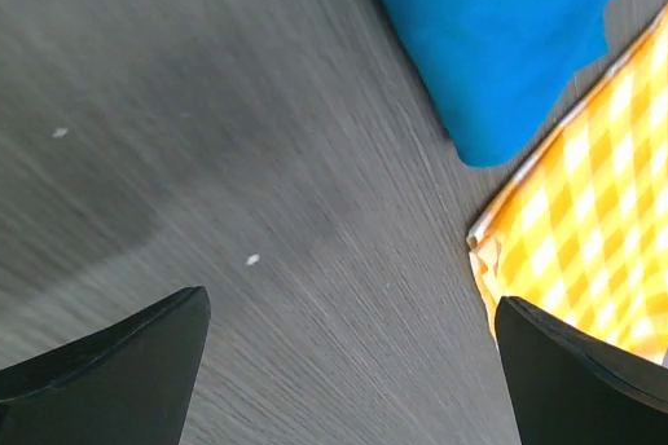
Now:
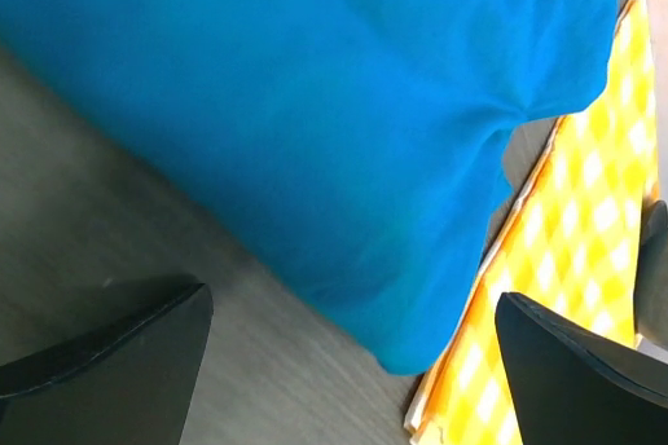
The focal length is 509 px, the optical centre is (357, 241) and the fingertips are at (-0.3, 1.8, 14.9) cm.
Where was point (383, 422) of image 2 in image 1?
[450, 228]
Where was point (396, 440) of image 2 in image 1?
[457, 251]
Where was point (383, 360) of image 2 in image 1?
[461, 150]
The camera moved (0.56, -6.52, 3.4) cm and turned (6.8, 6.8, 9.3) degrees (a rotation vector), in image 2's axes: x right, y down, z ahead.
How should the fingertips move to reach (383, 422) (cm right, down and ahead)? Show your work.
In image 1: (450, 228)
Lens distortion: small
Without the rotation = (450, 228) rotated by (-6.8, -6.8, -9.3) degrees = (391, 278)
Disparity in y = 278 - 422 = -144 px
Pixels from centre = 278 - 241 = 37 px
Depth = (focal length · move down - pixels from centre · move ahead) / disparity = (509 · (-6.52) - 37 · 3.4) / (-144) = (-3318.68 - 125.8) / (-144) = -3444.48 / (-144) = 23.9 cm
Right of the camera = (x - centre x) · depth / focal length = (383 - 357) · 23.9 / 509 = 1.2 cm
Down from the camera = (y - centre y) · depth / focal length = (422 - 241) · 23.9 / 509 = 8.5 cm
Offset = (right, down, depth) - fingertips = (1.2, 8.5, 23.9) - (-0.3, 1.8, 14.9) = (1.5, 6.7, 9.0) cm
Between the fingers? no
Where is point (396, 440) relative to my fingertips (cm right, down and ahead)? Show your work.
In image 1: (457, 251)
Lens distortion: small
Without the rotation = (457, 251) rotated by (-6.8, -6.8, -9.3) degrees = (401, 300)
Disparity in y = 300 - 440 = -140 px
Pixels from centre = 300 - 241 = 59 px
Depth = (focal length · move down - pixels from centre · move ahead) / disparity = (509 · (-6.52) - 59 · 3.4) / (-140) = (-3318.68 - 200.6) / (-140) = -3519.28 / (-140) = 25.1 cm
Right of the camera = (x - centre x) · depth / focal length = (396 - 357) · 25.1 / 509 = 1.9 cm
Down from the camera = (y - centre y) · depth / focal length = (440 - 241) · 25.1 / 509 = 9.8 cm
Offset = (right, down, depth) - fingertips = (1.9, 9.8, 25.1) - (-0.3, 1.8, 14.9) = (2.2, 8.0, 10.2) cm
Between the fingers? no
